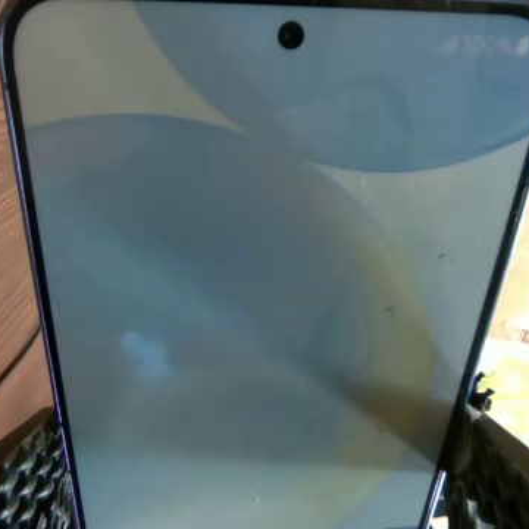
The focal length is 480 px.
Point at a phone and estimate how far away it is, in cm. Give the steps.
Location: (275, 149)
Opposite edges: (33, 264), (504, 264)
Apparent span = 504 - 33 = 471 px
Real span: about 7.6 cm
Depth = focal length * real span / apparent span = 480 * 7.6 / 471 = 7.7 cm
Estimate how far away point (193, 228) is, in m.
0.076
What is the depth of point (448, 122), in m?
0.068
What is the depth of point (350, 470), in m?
0.096
